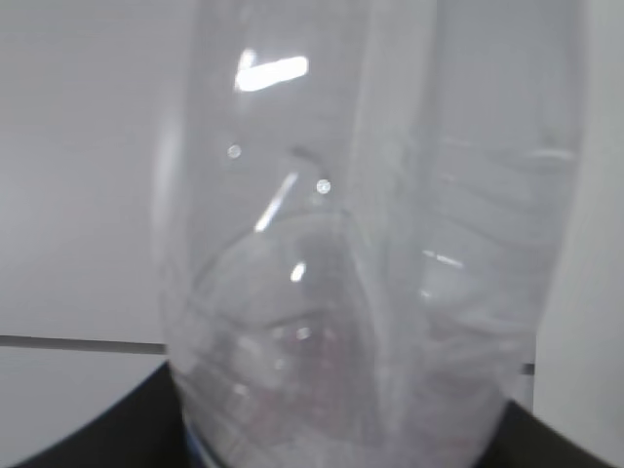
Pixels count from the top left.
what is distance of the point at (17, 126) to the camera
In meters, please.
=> about 0.346 meters
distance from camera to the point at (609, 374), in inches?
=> about 10.8 inches
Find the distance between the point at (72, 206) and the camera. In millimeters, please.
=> about 351 millimeters
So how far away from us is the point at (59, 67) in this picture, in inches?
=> about 13.3 inches
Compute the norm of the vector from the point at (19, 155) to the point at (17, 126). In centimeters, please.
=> about 2.1 centimeters
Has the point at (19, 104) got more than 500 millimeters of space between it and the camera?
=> no
